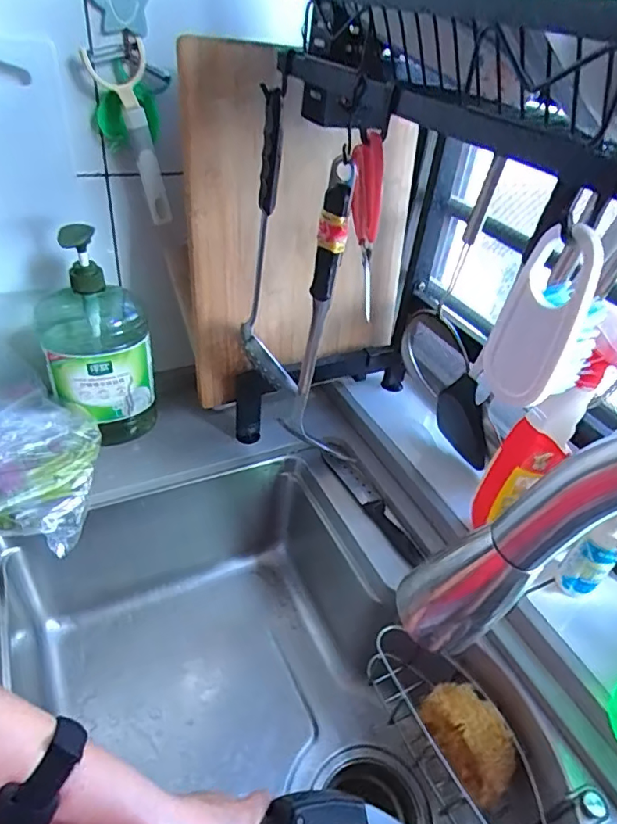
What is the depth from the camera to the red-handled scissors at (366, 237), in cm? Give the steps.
Opposite edges: (369, 129), (368, 322)
Real size across the line of sight ≈ 14.6 cm
Apparent size = √((369 - 368)² + (322 - 129)²) = 193 px
Focal length ≈ 530 px
Depth = focal length × real size / apparent size = 530 × 14.6 / 193 = 40.1 cm
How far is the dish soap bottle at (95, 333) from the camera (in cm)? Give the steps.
Opposite edges: (65, 225), (120, 443)
Real size across the line of sight ≈ 28.0 cm
Apparent size = √((120 - 65)² + (443 - 225)²) = 225 px
Depth = focal length × real size / apparent size = 530 × 28.0 / 225 = 66.0 cm
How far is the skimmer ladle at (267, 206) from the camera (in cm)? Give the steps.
Opposite edges: (261, 85), (279, 389)
Real size across the line of sight ≈ 31.2 cm
Apparent size = √((279 - 261)² + (389 - 85)²) = 305 px
Depth = focal length × real size / apparent size = 530 × 31.2 / 305 = 54.2 cm
